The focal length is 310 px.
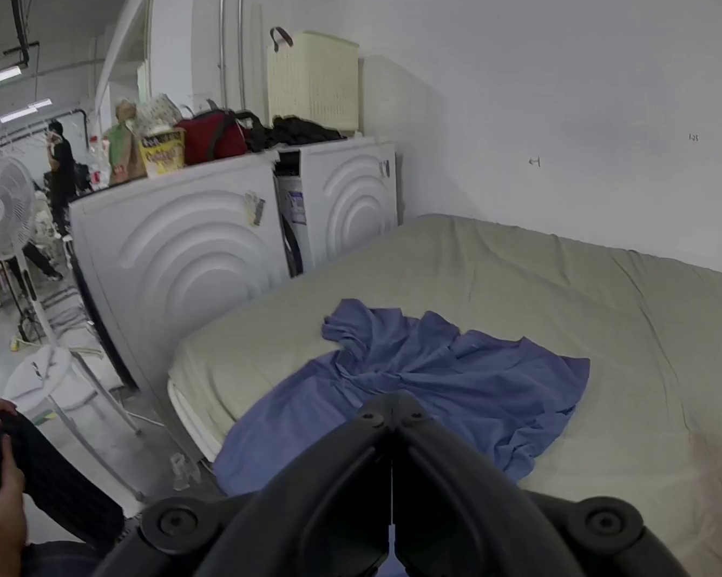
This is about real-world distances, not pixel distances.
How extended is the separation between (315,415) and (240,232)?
0.57m

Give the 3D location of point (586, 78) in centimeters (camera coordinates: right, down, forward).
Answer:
(79.5, -74.0, 71.2)

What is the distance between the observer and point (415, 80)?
44.03 inches

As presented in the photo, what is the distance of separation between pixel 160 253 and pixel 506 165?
1208mm

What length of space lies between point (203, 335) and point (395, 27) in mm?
1419

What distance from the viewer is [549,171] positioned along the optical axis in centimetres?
96.6

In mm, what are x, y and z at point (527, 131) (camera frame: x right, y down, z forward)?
(628, -593, 949)

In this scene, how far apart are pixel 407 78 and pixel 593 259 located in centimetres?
106.8

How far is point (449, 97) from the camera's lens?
107.0 centimetres

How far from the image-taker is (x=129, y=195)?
1.705 ft

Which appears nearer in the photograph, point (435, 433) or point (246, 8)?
point (435, 433)

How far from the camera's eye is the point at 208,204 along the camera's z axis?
686 millimetres

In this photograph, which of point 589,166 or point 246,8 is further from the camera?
point 246,8

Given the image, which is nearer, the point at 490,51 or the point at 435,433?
the point at 435,433

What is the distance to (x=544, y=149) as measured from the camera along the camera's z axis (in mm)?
939

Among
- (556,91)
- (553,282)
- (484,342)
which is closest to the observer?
(484,342)

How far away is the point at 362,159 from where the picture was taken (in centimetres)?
107.9

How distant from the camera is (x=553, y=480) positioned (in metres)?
0.26

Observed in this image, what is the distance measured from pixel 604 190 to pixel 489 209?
49.0cm

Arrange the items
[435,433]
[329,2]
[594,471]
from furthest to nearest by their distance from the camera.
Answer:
1. [329,2]
2. [594,471]
3. [435,433]

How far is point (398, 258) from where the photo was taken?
2.621 ft

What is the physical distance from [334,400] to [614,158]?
1.19 meters

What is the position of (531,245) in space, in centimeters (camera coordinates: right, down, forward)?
(50.5, -12.1, 81.1)
